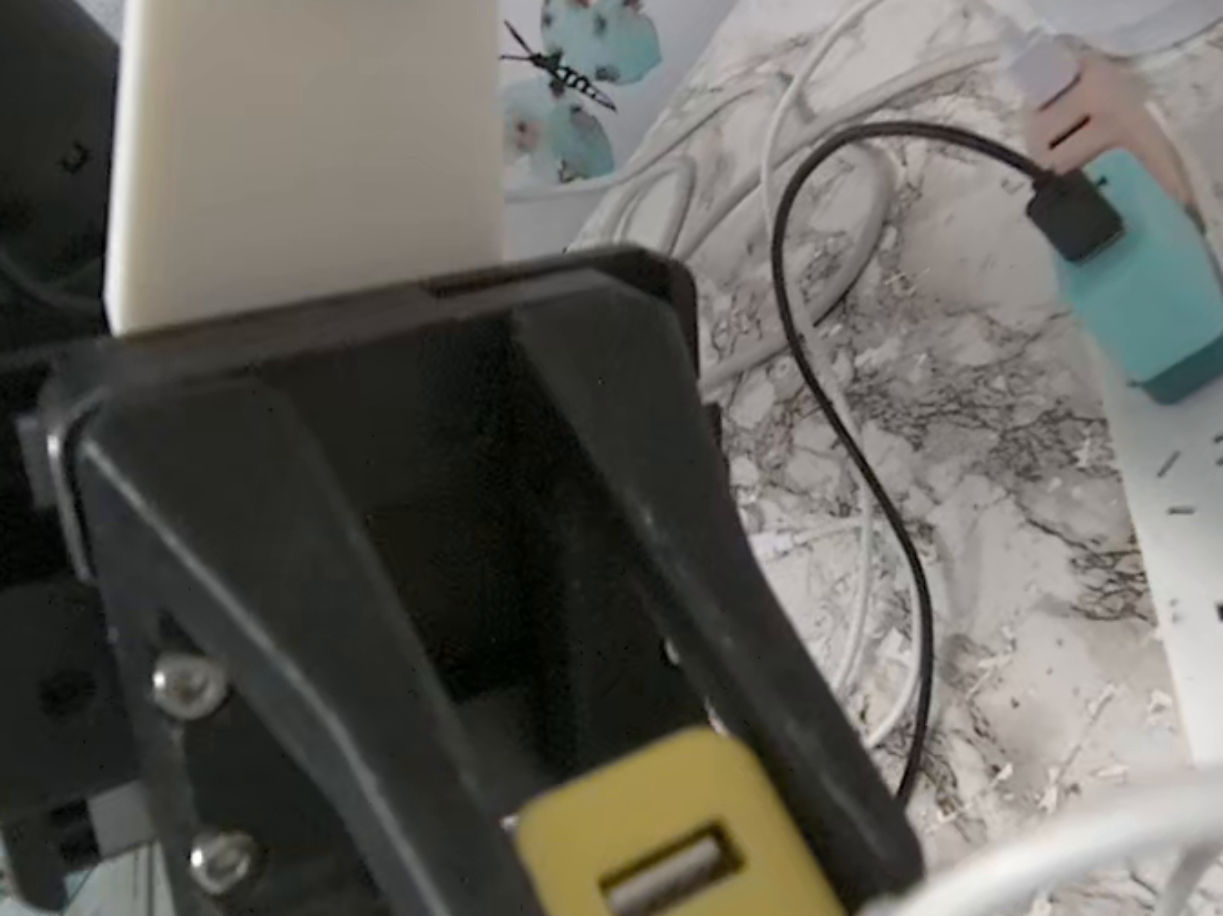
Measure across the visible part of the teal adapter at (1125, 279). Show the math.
True size ≈ 3.7 cm
Opposite edges: (1067, 304), (1209, 243)
Apparent size = √((1209 − 1067)² + (304 − 243)²) = 155 px
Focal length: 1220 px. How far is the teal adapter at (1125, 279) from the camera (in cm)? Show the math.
Depth = focal length × true size ÷ apparent size = 1220 × 3.7 ÷ 155 = 29.1 cm
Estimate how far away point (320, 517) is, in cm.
10.3
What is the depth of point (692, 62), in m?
0.814
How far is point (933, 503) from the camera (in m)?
0.391
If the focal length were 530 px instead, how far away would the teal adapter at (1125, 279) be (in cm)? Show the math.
Depth = focal length × true size ÷ apparent size = 530 × 3.7 ÷ 155 = 12.7 cm
